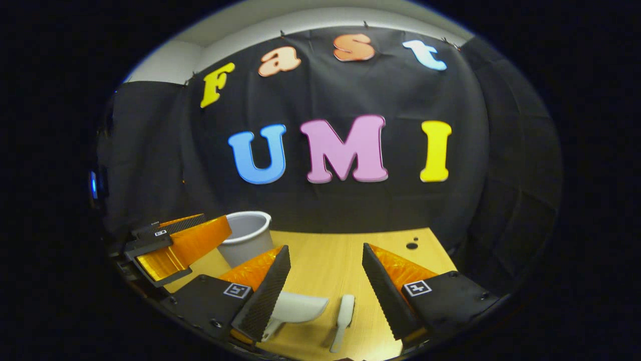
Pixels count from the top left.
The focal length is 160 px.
Pixel x=360, y=278 and the garbage bin at x=249, y=236: which one is nearer to the camera?
the garbage bin at x=249, y=236
Pixel x=335, y=265 and pixel x=278, y=254: which one is nearer to the camera?
pixel x=278, y=254
Pixel x=388, y=92 and pixel x=197, y=161: which one is nearer to the camera?
pixel x=388, y=92
How far is the garbage bin at x=249, y=236 located from pixel x=197, y=161?
712mm
I want to know how far pixel x=427, y=246 is from the camera.
531mm
Guess how far pixel x=202, y=104 is from the lens.
602mm
